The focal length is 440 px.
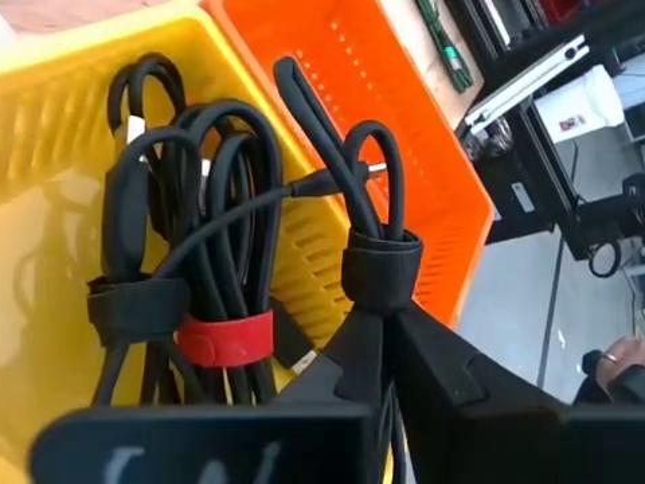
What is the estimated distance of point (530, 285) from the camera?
8.563 feet

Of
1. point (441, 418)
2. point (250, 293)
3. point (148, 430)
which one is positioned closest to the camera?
point (148, 430)

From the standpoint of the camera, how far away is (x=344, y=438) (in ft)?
0.112

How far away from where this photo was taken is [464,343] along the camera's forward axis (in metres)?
0.077

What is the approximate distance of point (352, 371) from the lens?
6.8 cm

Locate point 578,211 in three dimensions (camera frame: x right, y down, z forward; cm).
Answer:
(34.9, -4.1, 57.0)

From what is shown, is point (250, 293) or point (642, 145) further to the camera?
point (642, 145)

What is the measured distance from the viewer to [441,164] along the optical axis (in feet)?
0.807

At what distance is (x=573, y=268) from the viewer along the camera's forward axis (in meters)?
3.296

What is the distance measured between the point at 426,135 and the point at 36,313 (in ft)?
0.647

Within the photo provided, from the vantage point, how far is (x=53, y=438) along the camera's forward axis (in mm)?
36

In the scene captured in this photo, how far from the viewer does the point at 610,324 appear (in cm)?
364.5

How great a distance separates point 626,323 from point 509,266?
2.518 meters

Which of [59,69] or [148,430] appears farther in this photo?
[59,69]

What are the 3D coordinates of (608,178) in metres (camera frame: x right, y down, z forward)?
(2.829, -0.633, 4.121)

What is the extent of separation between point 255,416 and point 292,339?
0.501 feet

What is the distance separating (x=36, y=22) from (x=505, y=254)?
8.453ft

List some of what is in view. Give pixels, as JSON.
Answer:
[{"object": "black cable", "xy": [366, 175]}]
